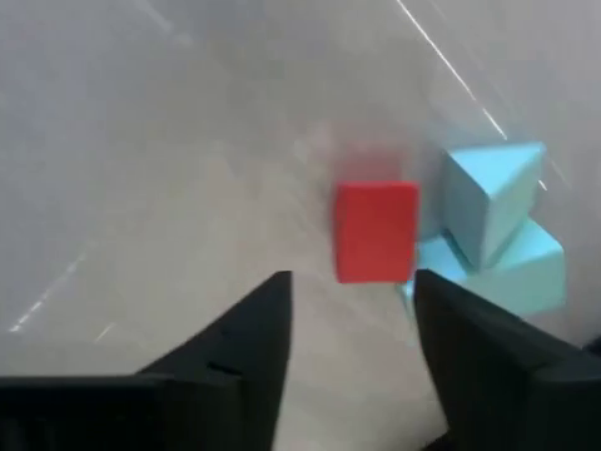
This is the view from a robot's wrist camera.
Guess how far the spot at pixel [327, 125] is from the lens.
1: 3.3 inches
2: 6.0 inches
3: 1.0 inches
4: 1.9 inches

2

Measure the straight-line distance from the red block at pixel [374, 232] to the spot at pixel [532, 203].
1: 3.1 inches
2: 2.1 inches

1

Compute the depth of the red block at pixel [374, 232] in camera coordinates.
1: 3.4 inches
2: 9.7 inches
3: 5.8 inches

3

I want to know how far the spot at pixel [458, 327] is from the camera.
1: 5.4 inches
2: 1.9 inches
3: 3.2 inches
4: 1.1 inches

3

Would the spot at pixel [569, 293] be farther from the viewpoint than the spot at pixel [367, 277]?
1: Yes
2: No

1

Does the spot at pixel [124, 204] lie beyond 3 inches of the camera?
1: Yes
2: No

1

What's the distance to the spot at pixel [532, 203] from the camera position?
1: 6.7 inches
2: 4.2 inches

1

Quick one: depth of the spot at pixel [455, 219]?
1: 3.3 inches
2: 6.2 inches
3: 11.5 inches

2

